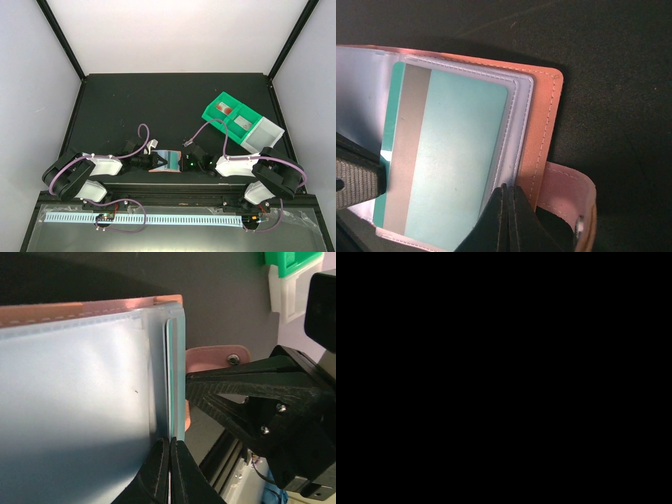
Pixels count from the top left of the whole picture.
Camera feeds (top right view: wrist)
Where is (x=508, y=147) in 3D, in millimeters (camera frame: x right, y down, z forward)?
(3, 10, 98)

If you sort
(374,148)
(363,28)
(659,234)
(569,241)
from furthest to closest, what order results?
(363,28) > (374,148) > (569,241) > (659,234)

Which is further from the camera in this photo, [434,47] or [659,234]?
[434,47]

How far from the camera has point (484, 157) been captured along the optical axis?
10.1 centimetres

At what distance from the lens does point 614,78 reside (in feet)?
0.271

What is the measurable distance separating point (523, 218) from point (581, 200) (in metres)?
0.033

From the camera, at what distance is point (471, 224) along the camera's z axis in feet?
0.346

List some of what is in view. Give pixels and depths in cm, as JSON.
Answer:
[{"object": "salmon card holder", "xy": [543, 126], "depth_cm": 9.4}, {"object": "teal striped card", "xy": [449, 157], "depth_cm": 10.2}]

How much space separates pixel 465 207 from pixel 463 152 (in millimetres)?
29

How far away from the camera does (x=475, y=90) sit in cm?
10.0

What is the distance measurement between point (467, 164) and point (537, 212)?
1.62 inches

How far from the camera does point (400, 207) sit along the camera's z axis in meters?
0.107

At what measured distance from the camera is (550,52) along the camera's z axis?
96 millimetres

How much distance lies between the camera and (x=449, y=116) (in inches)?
3.97

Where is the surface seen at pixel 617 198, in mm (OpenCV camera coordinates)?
(46, 29, 81)

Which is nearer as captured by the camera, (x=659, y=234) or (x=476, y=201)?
(x=659, y=234)

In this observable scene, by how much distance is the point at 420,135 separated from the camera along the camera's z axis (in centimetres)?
10.4

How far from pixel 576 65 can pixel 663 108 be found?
37 millimetres
